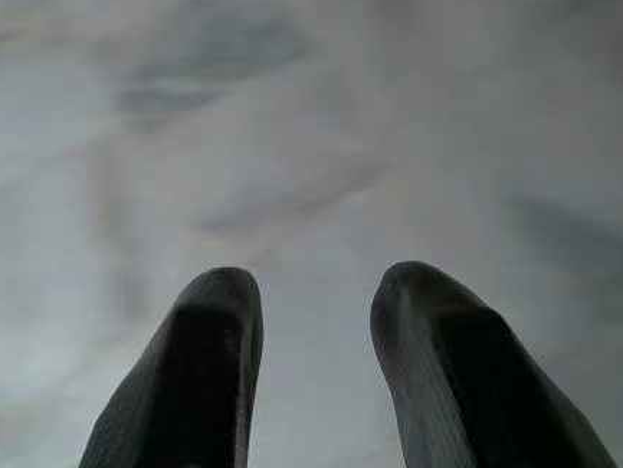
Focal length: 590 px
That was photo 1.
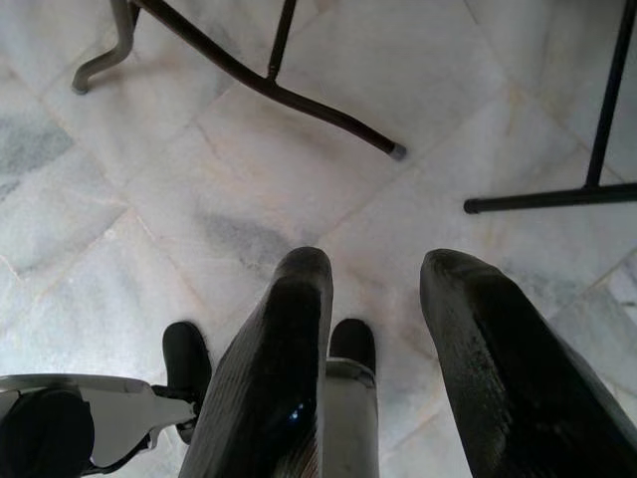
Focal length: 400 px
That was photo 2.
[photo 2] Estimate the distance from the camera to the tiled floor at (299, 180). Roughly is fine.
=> approx. 27 in
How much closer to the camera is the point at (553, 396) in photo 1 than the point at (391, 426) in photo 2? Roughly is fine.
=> 22 in
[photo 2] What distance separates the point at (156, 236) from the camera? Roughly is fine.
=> approx. 28 in
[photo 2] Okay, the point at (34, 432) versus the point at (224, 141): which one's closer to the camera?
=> the point at (34, 432)
